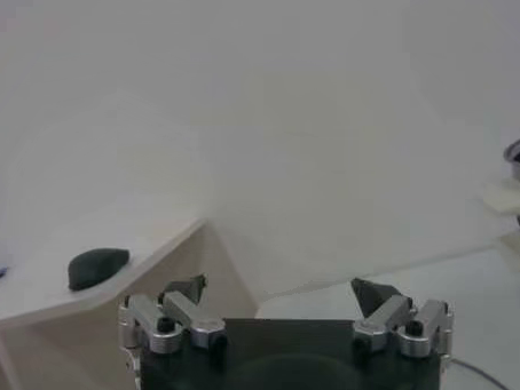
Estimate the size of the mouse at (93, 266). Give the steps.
Physical size ≈ 8.5 cm
Edge pixels: (68, 277), (128, 253)
Size in the image = √((128 − 68)² + (277 − 253)²) = 65 px
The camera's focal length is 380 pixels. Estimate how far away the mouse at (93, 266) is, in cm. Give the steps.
Depth = focal length × physical size ÷ size in the image = 380 × 8.5 ÷ 65 = 49.7 cm
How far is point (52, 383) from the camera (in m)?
0.950
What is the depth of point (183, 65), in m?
0.691
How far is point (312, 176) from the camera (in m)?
0.700
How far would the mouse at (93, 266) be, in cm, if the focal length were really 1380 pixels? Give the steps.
Depth = focal length × physical size ÷ size in the image = 1380 × 8.5 ÷ 65 = 180.5 cm
